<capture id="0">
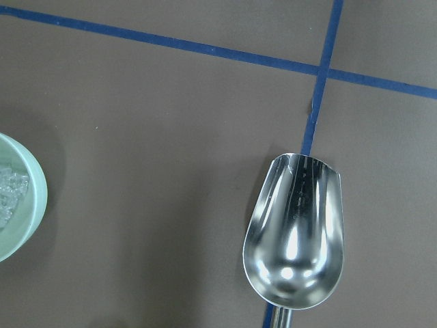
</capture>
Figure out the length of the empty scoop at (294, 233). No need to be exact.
Somewhere around 15 cm.
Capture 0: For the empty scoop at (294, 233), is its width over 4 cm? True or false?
true
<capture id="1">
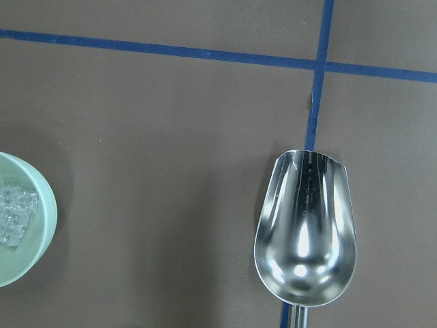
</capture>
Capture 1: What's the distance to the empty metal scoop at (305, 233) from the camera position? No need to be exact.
Somewhere near 31 cm.
